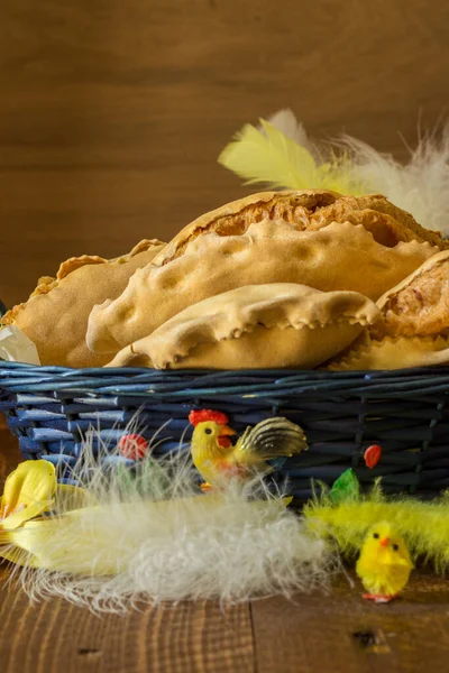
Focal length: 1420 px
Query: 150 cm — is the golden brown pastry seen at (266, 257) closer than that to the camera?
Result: yes
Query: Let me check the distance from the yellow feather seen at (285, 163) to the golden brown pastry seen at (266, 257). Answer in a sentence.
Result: The straight-line distance between the yellow feather seen at (285, 163) and the golden brown pastry seen at (266, 257) is 21.9 cm.
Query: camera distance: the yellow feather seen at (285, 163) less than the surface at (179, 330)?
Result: no
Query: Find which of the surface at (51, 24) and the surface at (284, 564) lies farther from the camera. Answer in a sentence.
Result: Between the surface at (51, 24) and the surface at (284, 564), the one lying at greater depth is the surface at (51, 24).
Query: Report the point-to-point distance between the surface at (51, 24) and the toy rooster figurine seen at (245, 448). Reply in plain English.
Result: Straight-line distance, the surface at (51, 24) to the toy rooster figurine seen at (245, 448): 60.1 cm.
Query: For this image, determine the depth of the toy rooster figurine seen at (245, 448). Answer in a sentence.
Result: In camera coordinates, the toy rooster figurine seen at (245, 448) has a depth of 58.2 cm.
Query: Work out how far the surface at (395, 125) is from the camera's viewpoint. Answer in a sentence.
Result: From where the picture was taken, the surface at (395, 125) is about 110.6 cm away.
